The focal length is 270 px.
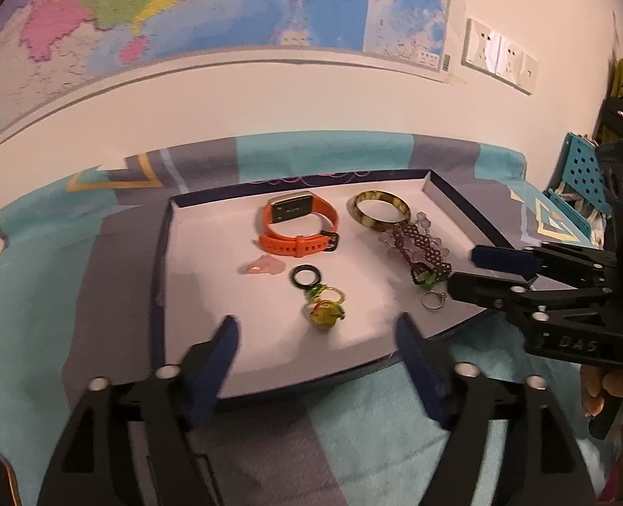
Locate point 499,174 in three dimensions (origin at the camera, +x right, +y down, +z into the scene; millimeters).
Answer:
(402, -166, 442)

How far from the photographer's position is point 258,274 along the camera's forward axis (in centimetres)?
19.9

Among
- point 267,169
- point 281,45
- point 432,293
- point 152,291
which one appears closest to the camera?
point 152,291

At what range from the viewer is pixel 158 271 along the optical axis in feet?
0.527

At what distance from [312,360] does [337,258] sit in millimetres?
90

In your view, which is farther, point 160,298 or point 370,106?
point 370,106

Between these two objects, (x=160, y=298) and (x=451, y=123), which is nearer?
(x=160, y=298)

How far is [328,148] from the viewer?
321mm

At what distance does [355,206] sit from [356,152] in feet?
0.402

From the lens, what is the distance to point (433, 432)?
12.0cm

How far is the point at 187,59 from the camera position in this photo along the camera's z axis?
0.209 m

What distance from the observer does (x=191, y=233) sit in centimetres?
22.4

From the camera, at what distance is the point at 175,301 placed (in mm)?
174

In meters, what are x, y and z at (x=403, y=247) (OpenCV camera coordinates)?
(0.079, -0.004, 0.218)

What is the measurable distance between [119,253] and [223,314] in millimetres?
128

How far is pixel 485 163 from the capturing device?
41.7cm

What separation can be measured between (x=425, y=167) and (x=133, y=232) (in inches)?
16.29

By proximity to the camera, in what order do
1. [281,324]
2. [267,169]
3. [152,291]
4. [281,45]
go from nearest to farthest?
[152,291], [281,324], [281,45], [267,169]

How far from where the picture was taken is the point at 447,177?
0.372 metres

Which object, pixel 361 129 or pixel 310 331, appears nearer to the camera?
pixel 310 331

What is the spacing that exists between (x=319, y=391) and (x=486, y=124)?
519 millimetres

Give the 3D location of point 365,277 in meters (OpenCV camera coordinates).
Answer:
(0.042, 0.019, 0.204)

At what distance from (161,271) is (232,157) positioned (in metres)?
0.178
